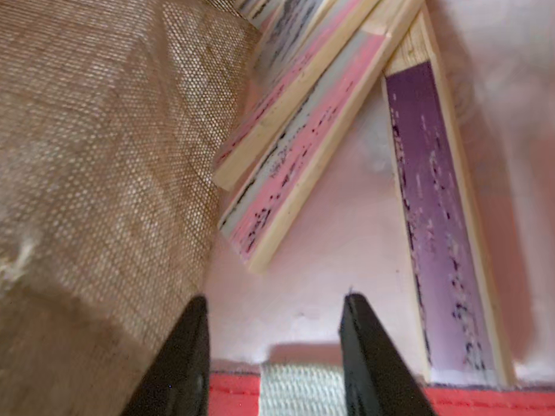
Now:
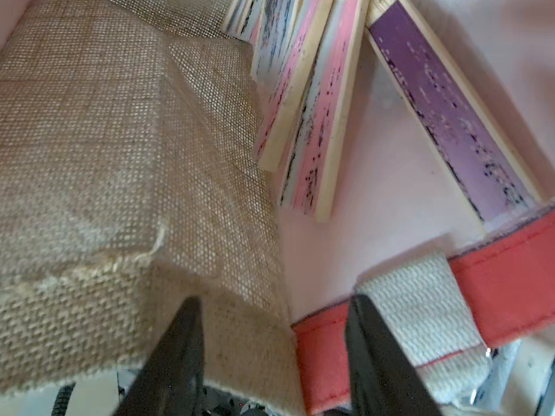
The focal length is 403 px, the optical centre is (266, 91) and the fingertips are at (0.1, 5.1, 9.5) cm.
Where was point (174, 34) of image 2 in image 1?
out of view
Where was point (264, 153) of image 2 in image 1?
[224, 165]
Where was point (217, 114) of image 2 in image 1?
[192, 97]
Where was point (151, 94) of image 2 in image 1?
[117, 56]
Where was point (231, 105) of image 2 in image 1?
[213, 91]
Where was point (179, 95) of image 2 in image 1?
[152, 66]
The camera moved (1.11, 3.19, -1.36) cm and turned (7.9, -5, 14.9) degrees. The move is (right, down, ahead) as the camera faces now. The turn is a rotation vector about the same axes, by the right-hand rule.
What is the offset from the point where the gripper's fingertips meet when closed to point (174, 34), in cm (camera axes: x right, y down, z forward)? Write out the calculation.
Match in image 1: out of view, so can't triangulate
Estimated depth ~ 24.7 cm
Right of the camera ~ -5.7 cm
Down from the camera ~ -3.3 cm
Offset = (right, down, depth) - fingertips = (-5.7, -3.3, 24.7) - (0.1, 5.1, 9.5) = (-5.8, -8.4, 15.2) cm
Is that point where the fingertips would close? no
